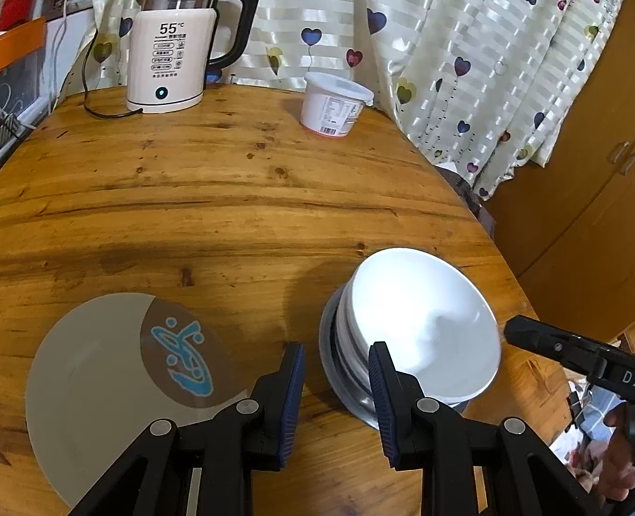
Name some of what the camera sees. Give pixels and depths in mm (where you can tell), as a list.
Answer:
- round wooden table (223, 206): 281 mm
- steel bowl (336, 385): 158 mm
- kettle (171, 50)
- lidded white tub (334, 109): 411 mm

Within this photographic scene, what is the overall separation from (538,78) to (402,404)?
102.4 centimetres

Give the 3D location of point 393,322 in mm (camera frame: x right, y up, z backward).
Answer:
(51, -43, -187)

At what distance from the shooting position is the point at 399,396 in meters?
0.08

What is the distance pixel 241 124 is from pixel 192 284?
11.78 inches

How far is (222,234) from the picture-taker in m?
0.26

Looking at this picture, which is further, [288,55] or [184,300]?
[288,55]

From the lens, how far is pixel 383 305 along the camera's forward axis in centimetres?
18.7

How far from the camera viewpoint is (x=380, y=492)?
0.15m

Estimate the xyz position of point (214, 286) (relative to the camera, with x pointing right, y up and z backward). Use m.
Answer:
(-0.083, -0.022, -0.221)

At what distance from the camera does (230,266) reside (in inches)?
9.38

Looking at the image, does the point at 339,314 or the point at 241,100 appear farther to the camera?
the point at 241,100

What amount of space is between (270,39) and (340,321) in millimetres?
633

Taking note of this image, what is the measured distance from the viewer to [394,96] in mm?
581

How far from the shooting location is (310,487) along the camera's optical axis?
0.14m

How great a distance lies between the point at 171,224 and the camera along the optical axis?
247 mm

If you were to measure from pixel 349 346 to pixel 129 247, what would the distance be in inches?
8.03

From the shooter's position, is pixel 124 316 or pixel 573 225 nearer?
pixel 124 316
